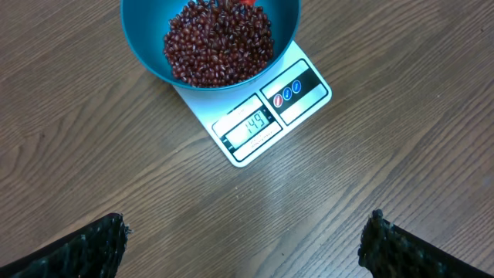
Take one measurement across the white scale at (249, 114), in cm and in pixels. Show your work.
True span ≈ 15.1 cm
Edge pixels: (206, 129), (305, 54)
Apparent span = √((305 − 206)² + (129 − 54)²) = 124 px
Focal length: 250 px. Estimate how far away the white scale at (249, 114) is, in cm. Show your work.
Distance = focal length × true span / apparent span = 250 × 15.1 / 124 = 30.4 cm
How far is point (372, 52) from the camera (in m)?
0.331
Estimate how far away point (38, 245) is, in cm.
30.2
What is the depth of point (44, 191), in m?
0.310
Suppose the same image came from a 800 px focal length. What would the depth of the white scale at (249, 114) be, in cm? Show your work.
Distance = focal length × true span / apparent span = 800 × 15.1 / 124 = 97.4 cm
